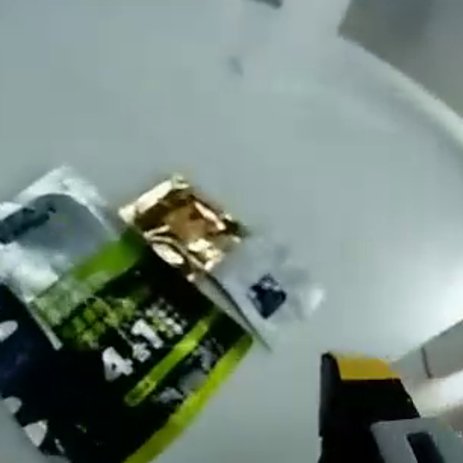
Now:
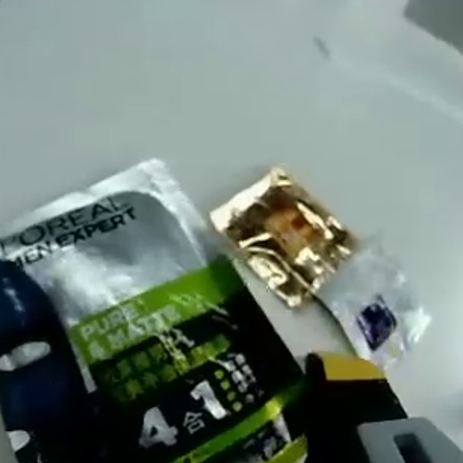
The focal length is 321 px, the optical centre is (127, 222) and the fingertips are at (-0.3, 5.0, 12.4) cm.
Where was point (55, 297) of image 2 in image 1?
[10, 284]
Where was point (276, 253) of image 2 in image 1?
[173, 241]
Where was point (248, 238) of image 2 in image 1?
[151, 229]
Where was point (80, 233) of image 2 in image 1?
[18, 231]
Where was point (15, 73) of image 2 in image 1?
out of view
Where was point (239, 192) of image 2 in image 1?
[144, 194]
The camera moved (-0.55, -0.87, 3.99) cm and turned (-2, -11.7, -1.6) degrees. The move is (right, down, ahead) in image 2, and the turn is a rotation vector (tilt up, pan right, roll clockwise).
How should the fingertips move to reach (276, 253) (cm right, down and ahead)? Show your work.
Same point in image 1: (173, 241)
Lens distortion: too large to triangulate
Estimated depth: about 14.1 cm
Right of the camera: about 7.1 cm
Down from the camera: about 1.5 cm
From the fingertips = (right, down, depth) - fingertips = (7.1, 1.5, 14.1) - (-0.3, 5.0, 12.4) = (7.4, -3.5, 1.7) cm
Would closing now pinch that exact spot? no
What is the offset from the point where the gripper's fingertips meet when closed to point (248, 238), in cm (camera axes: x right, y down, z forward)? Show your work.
Same point in image 1: (151, 229)
Lens distortion: too large to triangulate
Estimated depth: about 14.6 cm
Right of the camera: about 5.8 cm
Down from the camera: about 0.8 cm
From the fingertips = (right, down, depth) - fingertips = (5.8, 0.8, 14.6) - (-0.3, 5.0, 12.4) = (6.1, -4.2, 2.2) cm
Would closing now pinch that exact spot? no
